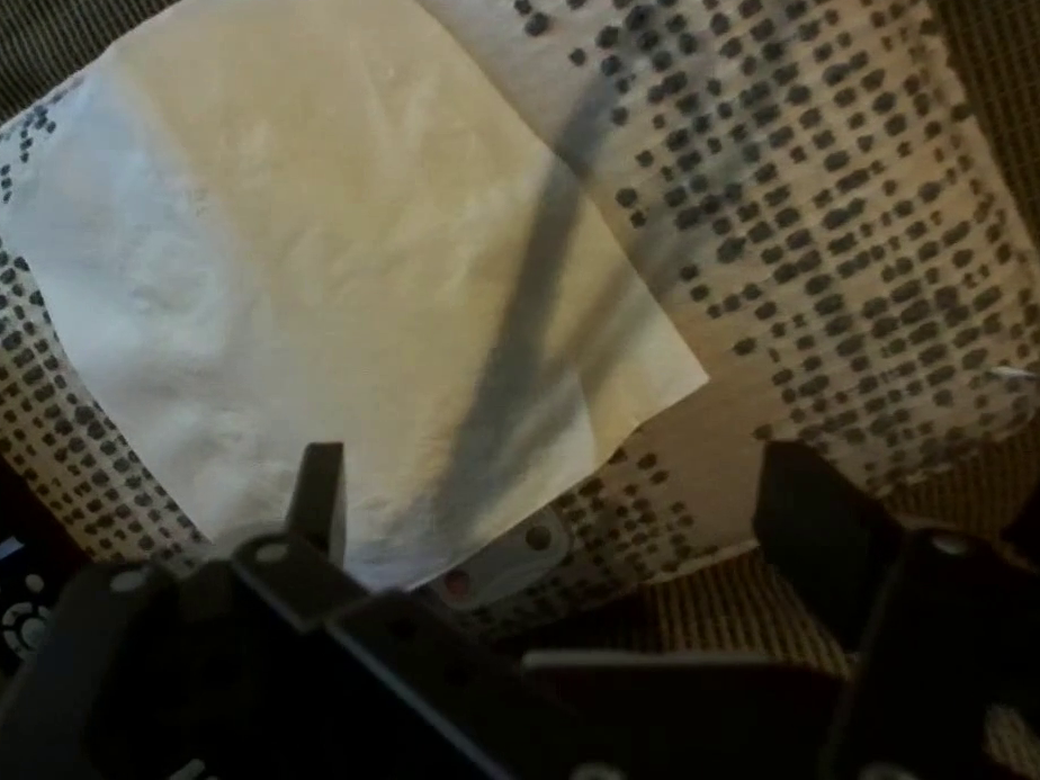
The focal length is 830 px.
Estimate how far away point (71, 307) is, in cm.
26.0
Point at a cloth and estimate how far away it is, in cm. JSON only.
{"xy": [314, 198], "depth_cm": 23.9}
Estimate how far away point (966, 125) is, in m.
0.230
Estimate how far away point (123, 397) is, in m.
0.260
